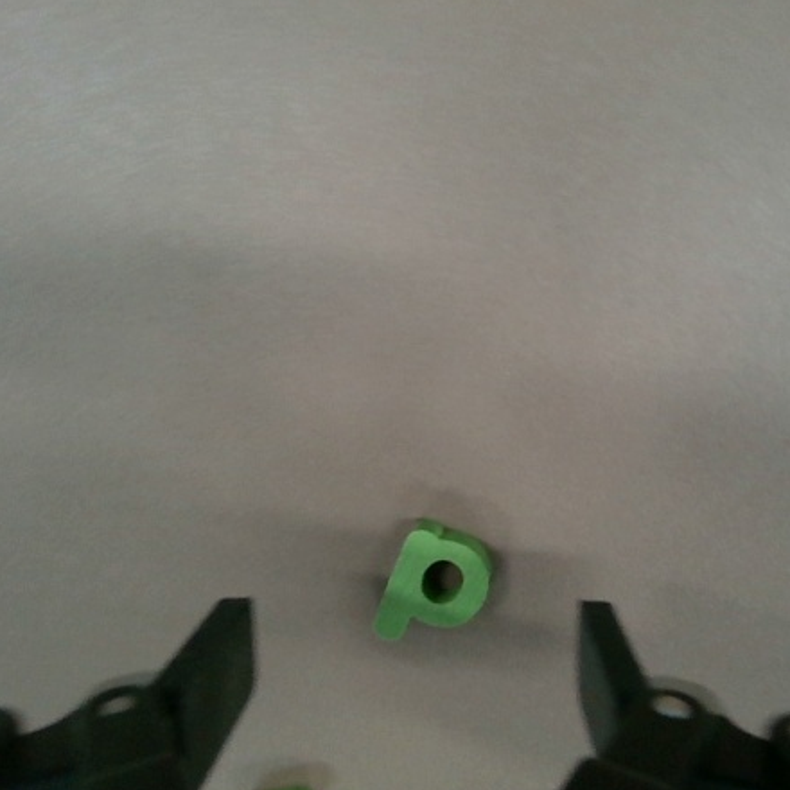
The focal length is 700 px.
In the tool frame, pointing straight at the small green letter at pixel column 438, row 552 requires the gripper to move up.
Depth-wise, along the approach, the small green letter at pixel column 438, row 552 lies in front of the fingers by 0.01 meters.
